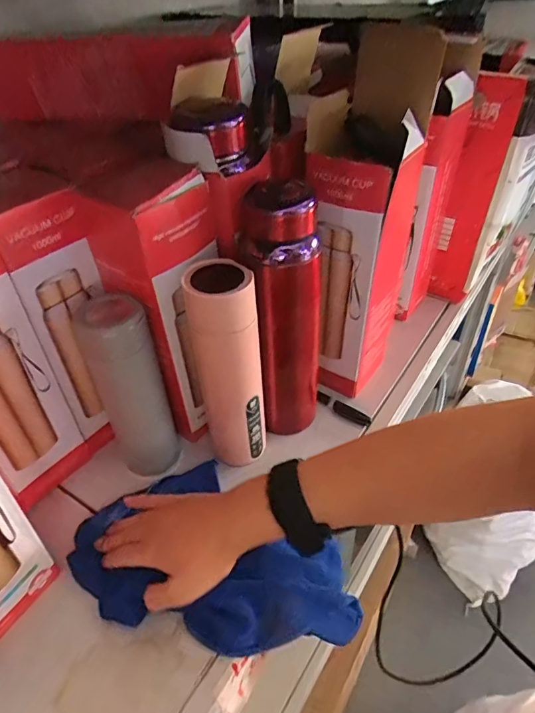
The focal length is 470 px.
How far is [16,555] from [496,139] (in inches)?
27.09

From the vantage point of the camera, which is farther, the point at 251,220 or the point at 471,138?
the point at 471,138

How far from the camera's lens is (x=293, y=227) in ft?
1.34

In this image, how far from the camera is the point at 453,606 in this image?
127.5cm

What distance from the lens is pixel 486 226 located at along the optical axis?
63.3cm

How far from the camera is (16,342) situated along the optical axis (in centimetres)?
41.9

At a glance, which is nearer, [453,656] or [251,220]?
[251,220]

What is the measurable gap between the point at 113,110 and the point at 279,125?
185 mm

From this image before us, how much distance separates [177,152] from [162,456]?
0.32m

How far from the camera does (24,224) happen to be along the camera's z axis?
1.269ft

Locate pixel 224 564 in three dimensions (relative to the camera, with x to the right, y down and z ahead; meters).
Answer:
(-0.035, 0.171, 0.383)

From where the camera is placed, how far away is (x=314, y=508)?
1.228 ft

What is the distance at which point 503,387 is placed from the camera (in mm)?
1210

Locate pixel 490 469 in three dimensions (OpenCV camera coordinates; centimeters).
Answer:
(15.3, 7.8, 31.9)

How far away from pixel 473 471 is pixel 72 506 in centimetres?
41.3

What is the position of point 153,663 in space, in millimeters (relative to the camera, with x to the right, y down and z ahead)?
(-97, 262, 398)

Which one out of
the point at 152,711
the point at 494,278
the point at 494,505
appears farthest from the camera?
the point at 494,278

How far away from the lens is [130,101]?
0.50 metres

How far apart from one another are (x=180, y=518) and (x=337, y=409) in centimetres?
26.2

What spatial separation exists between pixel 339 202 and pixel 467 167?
0.810 ft

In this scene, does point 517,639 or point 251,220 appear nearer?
point 251,220

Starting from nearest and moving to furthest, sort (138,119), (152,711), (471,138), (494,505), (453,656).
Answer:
(494,505) → (152,711) → (138,119) → (471,138) → (453,656)

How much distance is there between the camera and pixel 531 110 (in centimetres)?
53.6
